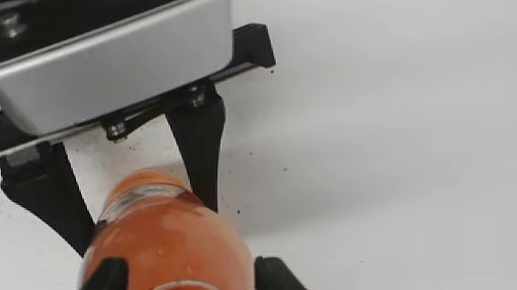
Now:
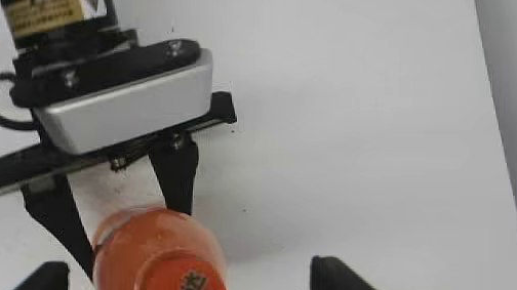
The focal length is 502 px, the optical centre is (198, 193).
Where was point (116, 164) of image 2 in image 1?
[113, 132]
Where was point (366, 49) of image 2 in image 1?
out of view
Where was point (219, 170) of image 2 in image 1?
[253, 120]
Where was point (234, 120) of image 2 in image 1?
[272, 63]
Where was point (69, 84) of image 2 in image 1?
[12, 35]
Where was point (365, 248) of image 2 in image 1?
[432, 209]
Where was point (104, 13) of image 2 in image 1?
out of view
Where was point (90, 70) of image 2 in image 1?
[45, 11]
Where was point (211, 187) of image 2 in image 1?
[245, 140]
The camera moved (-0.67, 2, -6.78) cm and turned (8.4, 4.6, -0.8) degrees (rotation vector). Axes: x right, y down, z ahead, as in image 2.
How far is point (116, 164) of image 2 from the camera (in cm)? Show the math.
Same point in image 1: (113, 132)
Lens distortion: small
Without the rotation = (113, 132) rotated by (-8.4, -4.6, 0.8) degrees = (72, 204)
Shift in x = 72 - 116 = -44 px
Pixels from centre = 72 - 198 = -126 px
Depth = (focal length * move right - pixels from centre * move ahead) / shift = (502 * (-0.67) - (-126) * (-6.78)) / (-44) = (-336.34 - 854.28) / (-44) = -1190.62 / (-44) = 27.1 cm
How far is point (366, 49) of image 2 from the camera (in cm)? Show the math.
Same point in image 1: out of view, so can't triangulate
Depth by eye ≈ 45.3 cm
